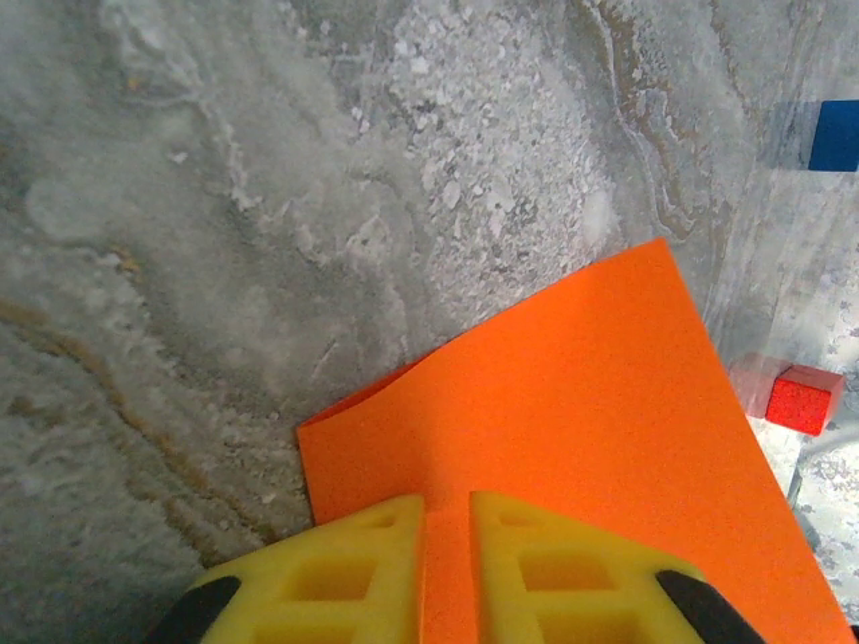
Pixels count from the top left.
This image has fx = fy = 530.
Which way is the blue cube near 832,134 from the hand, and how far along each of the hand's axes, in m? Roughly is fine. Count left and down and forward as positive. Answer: [-0.18, -0.05, +0.19]
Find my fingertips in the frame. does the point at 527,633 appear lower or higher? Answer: lower
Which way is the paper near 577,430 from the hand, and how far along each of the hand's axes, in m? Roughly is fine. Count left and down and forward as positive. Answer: [-0.03, +0.00, +0.03]
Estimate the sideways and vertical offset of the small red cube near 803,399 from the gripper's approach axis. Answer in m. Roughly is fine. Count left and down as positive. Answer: [-0.22, +0.11]
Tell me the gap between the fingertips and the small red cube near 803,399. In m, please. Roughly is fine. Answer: 0.32
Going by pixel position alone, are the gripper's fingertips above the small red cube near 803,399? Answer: no
